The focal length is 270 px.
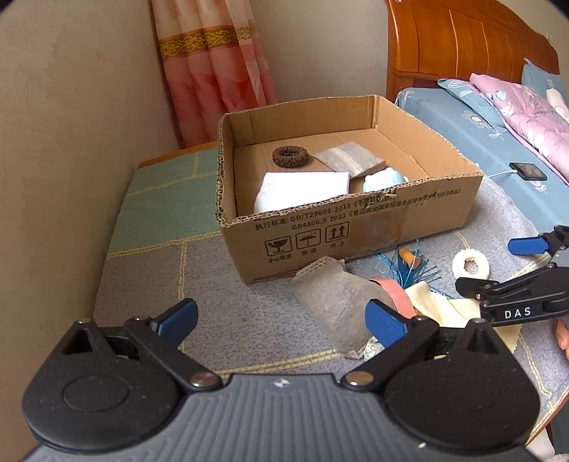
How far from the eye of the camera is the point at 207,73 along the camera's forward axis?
25.10 inches

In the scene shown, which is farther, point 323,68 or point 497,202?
point 323,68

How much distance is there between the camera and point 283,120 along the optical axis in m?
0.371

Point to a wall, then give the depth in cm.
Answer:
(71, 142), 23.5 cm

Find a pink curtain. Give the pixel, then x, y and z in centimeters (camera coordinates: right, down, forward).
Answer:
(213, 71), at (-19.7, -48.7, 64.3)

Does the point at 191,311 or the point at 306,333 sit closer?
the point at 191,311

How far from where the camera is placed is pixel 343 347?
18.0 cm

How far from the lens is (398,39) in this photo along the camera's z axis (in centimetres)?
79.6

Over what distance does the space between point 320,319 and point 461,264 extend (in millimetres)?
149

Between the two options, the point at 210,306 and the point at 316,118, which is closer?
the point at 210,306

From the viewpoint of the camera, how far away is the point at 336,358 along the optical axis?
183 mm

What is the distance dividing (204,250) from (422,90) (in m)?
1.151

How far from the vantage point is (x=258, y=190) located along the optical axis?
29.6 cm

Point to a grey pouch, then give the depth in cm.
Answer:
(350, 158), 29.6 cm

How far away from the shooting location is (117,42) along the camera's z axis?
0.329 metres

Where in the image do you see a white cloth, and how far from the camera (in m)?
(302, 188), 0.275 m

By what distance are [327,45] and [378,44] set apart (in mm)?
268

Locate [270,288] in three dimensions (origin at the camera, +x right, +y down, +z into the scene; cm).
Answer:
(-0.9, 4.4, 23.1)

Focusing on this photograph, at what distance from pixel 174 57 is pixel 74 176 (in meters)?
0.557

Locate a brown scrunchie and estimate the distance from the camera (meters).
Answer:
[291, 156], 0.322 meters

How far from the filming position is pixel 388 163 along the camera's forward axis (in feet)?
1.032

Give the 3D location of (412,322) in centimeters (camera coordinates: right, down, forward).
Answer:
(5.0, 3.2, 8.9)

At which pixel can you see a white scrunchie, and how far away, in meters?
[470,264], 0.221 meters
